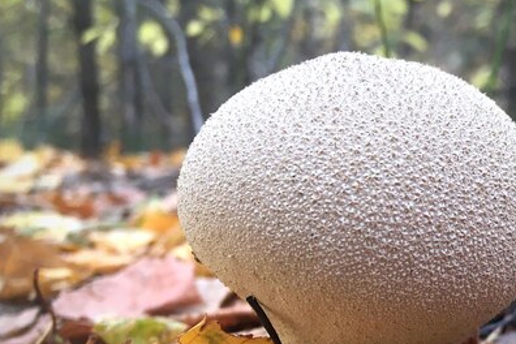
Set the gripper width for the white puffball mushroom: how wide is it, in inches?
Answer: In reality, the white puffball mushroom is 2.7 inches wide.
